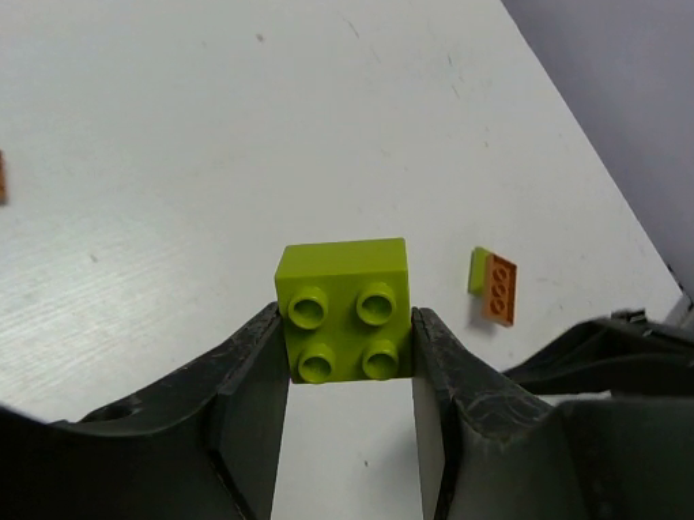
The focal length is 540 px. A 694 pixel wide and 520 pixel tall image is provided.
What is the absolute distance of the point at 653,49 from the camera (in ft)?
2.136

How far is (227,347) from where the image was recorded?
0.361ft

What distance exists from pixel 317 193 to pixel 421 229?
10.9 cm

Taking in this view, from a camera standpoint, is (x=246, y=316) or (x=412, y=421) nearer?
(x=246, y=316)

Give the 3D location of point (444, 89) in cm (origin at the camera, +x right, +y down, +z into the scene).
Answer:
(10.9, -19.1, 59.1)

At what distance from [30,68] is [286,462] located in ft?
1.083

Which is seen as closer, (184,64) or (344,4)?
(184,64)

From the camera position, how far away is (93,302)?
13.90 inches

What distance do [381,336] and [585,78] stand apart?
731mm

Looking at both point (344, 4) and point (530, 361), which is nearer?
point (530, 361)

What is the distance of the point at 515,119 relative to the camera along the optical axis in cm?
63.6

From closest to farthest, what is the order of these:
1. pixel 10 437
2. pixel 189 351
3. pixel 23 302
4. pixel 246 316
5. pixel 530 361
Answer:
pixel 10 437, pixel 530 361, pixel 23 302, pixel 189 351, pixel 246 316

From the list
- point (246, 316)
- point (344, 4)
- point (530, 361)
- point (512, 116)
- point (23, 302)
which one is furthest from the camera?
point (512, 116)

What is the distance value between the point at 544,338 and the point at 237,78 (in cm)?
38.9

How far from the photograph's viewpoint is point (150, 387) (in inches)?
3.61

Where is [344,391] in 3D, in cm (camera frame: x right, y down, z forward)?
(-0.1, 10.2, 41.6)

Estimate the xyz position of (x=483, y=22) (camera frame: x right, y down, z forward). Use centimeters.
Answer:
(17.5, -30.4, 67.2)

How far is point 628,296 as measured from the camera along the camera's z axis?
24.90 inches

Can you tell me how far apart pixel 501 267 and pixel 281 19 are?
0.314 m

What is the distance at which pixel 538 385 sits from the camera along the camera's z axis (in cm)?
27.8

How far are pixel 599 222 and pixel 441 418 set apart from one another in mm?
652

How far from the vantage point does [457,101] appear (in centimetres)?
59.6

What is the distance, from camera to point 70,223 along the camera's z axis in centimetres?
36.1
